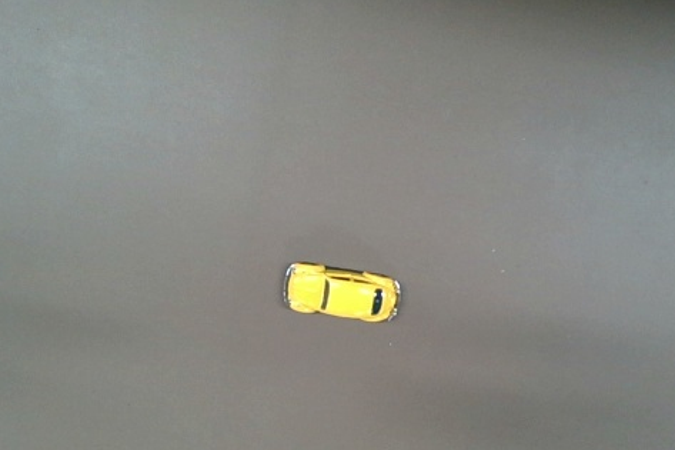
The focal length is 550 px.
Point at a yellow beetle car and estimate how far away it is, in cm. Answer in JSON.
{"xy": [317, 289], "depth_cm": 52.2}
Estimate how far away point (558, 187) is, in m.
0.54
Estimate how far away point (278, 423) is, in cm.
56.8
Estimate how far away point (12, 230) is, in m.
0.53
